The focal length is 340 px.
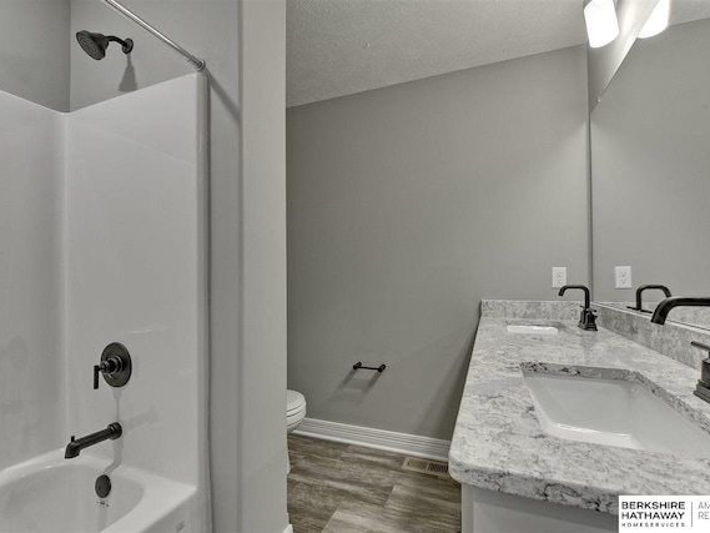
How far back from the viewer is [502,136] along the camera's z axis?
2.05 metres

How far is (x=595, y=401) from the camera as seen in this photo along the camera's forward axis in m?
0.93

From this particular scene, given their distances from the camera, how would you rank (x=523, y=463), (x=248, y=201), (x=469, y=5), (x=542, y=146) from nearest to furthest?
(x=523, y=463) → (x=248, y=201) → (x=469, y=5) → (x=542, y=146)

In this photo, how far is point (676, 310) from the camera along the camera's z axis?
1086mm

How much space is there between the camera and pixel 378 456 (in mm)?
2175

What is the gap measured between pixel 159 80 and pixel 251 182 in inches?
20.8

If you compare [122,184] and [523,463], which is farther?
[122,184]

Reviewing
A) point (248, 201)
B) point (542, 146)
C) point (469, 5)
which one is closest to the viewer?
point (248, 201)

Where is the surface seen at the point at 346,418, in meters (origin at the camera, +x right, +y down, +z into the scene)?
(-0.06, 1.08, 2.39)

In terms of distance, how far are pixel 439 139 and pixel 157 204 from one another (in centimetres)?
173

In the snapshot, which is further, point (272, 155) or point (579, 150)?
point (579, 150)

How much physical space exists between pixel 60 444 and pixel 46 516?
240 millimetres

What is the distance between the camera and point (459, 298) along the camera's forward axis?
2128 mm

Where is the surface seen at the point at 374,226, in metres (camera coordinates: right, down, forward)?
(0.14, -0.28, 2.35)

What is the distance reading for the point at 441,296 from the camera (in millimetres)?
2174

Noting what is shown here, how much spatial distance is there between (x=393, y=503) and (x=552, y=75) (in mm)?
2518

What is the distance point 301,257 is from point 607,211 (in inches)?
75.3

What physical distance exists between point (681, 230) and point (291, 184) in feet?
7.34

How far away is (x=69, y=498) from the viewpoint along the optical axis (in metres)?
1.21

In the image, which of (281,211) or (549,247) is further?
(549,247)

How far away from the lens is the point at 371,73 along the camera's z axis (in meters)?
2.20

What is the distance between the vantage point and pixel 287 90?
7.85ft

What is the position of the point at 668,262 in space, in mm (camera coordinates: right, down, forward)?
(1074, -13, 1128)
